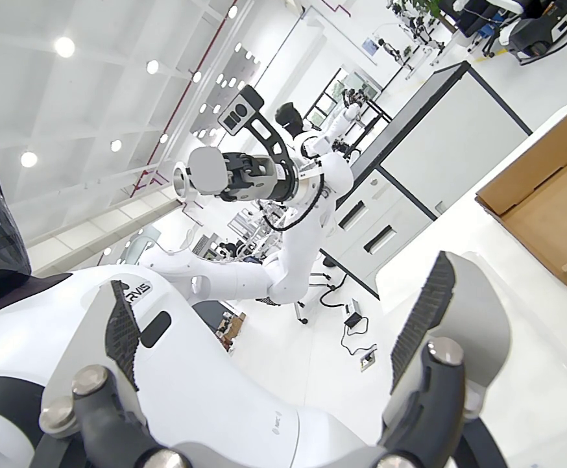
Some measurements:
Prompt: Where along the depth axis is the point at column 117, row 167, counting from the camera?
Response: Looks like 551 cm.

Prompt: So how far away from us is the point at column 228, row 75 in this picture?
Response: The point at column 228, row 75 sits about 591 cm away.

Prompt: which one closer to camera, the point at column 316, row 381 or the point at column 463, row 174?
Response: That would be the point at column 463, row 174.

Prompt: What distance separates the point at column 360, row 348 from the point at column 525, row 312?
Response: It's about 179 cm.

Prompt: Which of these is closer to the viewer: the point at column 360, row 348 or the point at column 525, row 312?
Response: Should be the point at column 525, row 312.

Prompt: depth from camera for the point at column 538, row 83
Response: 253 cm or so.

